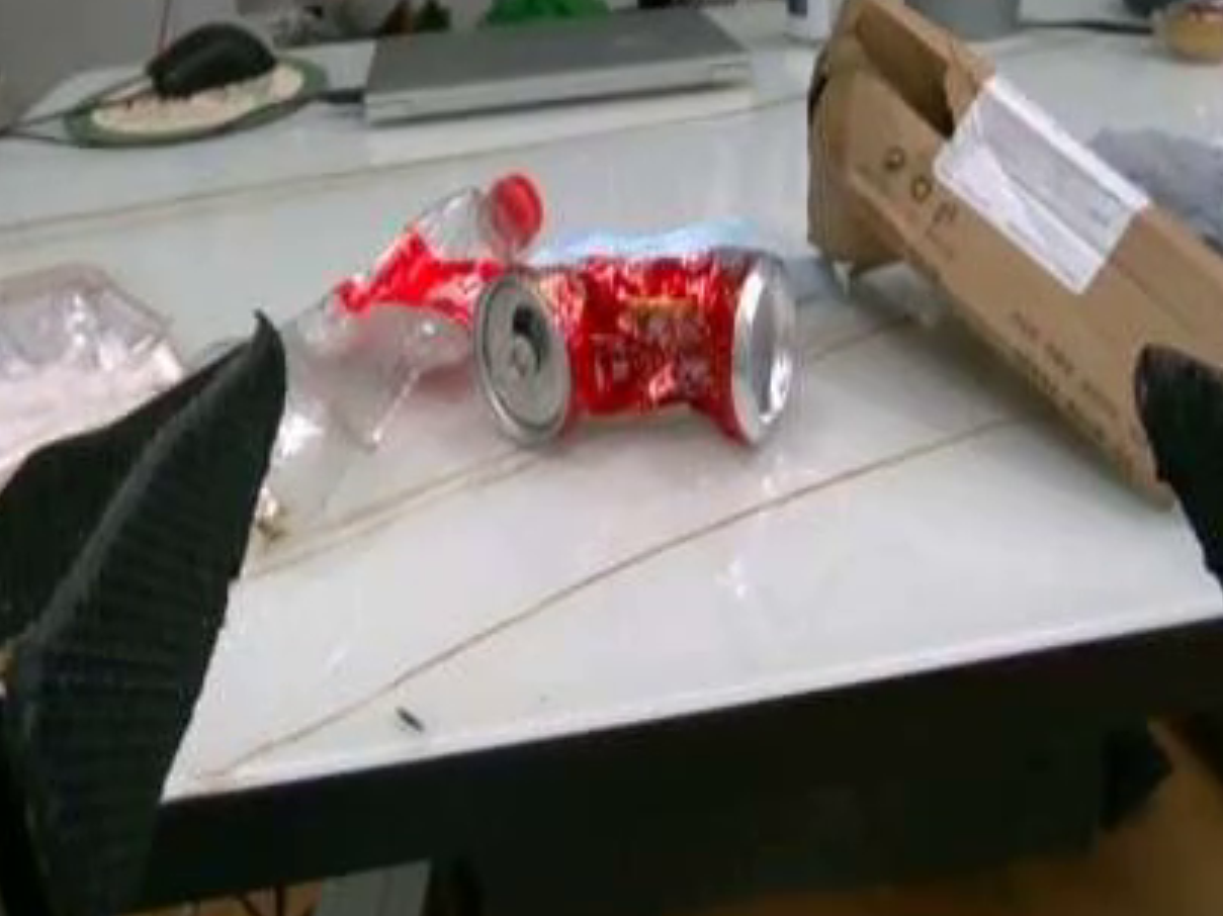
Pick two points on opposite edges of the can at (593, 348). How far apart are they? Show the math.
Physical size ≈ 13.2 cm
Edges: (477, 348), (796, 348)
Size in pixels = 796 - 477 = 319 px
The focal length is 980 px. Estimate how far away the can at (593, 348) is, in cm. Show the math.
Distance = focal length × physical size / size in pixels = 980 × 13.2 / 319 = 40.6 cm
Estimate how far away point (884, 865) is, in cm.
118.7
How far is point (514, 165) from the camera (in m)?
0.667
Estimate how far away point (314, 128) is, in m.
0.761
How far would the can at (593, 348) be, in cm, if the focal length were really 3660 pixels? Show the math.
Distance = focal length × physical size / size in pixels = 3660 × 13.2 / 319 = 151.4 cm
